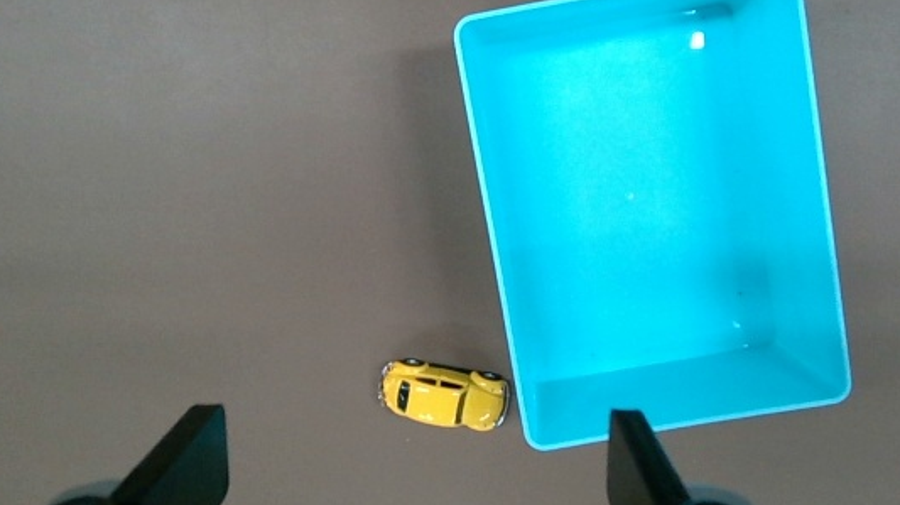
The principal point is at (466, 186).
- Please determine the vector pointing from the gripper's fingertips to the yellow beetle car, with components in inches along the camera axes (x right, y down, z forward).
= -1.1, 4.4, 15.3
